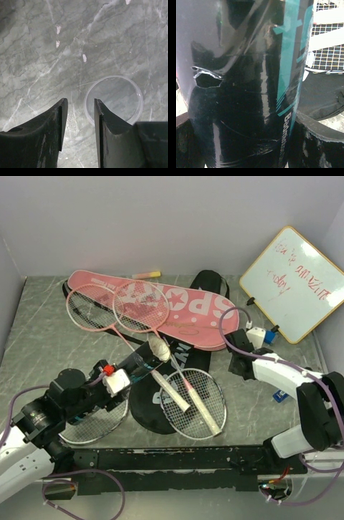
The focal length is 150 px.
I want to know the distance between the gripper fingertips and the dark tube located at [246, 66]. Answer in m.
Around 0.096 metres to the dark tube located at [246, 66].
